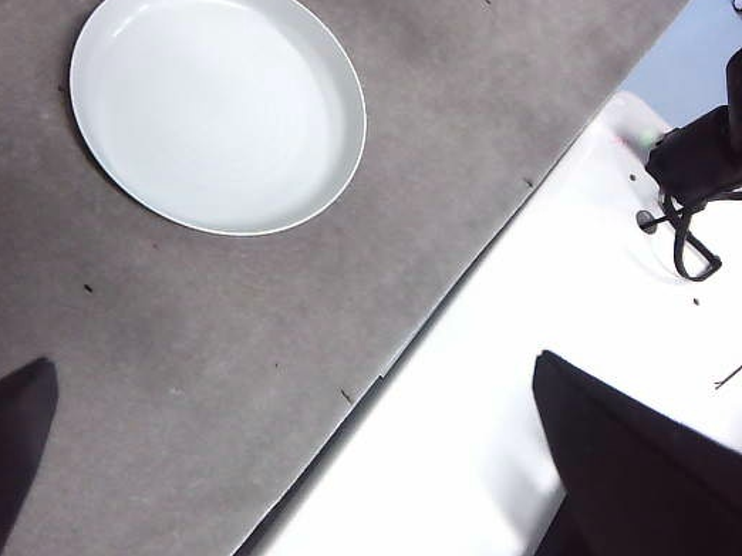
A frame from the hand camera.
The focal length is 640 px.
Range to the plate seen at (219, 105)?
A. 6.0 centimeters B. 41.4 centimeters C. 21.8 centimeters D. 11.5 centimeters
-> B
does the tool need to go right to center on the plate
A. Yes B. No
-> B
